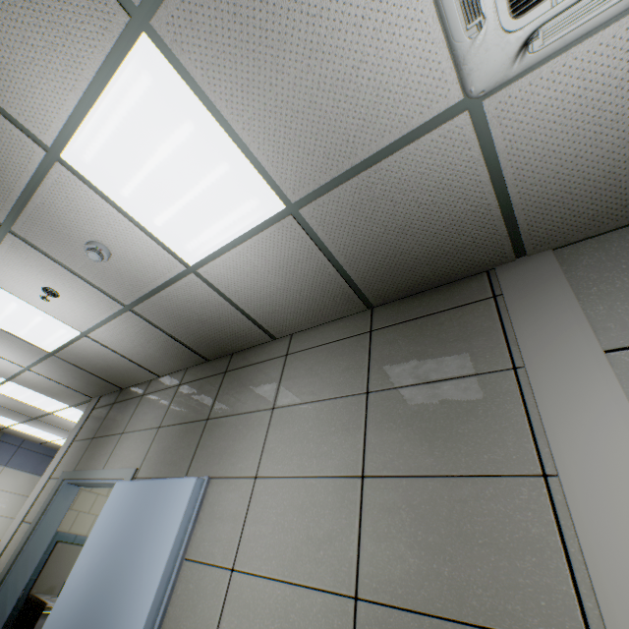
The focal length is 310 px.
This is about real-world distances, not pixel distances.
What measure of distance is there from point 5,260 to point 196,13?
8.80 ft

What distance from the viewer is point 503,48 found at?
1.15 meters

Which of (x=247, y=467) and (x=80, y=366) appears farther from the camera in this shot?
(x=80, y=366)

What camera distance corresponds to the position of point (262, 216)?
193 centimetres

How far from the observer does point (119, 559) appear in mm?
2164

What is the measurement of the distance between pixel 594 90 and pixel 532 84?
24 centimetres

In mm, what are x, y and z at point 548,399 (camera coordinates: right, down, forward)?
(1016, 369, 1363)

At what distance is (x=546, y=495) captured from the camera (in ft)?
3.94

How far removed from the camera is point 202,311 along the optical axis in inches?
109

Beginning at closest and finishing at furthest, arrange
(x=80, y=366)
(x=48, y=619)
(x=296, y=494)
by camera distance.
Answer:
1. (x=296, y=494)
2. (x=48, y=619)
3. (x=80, y=366)

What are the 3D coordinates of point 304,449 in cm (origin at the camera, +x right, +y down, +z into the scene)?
(-7, 86, 201)

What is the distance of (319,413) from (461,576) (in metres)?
1.10

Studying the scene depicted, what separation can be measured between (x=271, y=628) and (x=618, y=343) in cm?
205

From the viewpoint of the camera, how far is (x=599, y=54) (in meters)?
1.16

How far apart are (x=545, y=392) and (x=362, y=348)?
109 cm

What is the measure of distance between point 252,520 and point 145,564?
72cm

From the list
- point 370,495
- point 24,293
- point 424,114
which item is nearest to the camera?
point 424,114

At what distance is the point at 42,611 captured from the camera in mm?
3426

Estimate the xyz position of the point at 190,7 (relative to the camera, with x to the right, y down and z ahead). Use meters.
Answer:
(-0.49, -1.21, 1.24)

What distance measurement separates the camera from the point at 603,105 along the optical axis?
127 cm

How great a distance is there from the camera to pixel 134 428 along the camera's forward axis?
362 centimetres

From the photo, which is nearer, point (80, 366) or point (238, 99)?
point (238, 99)

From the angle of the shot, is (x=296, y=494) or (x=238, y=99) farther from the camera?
(x=296, y=494)
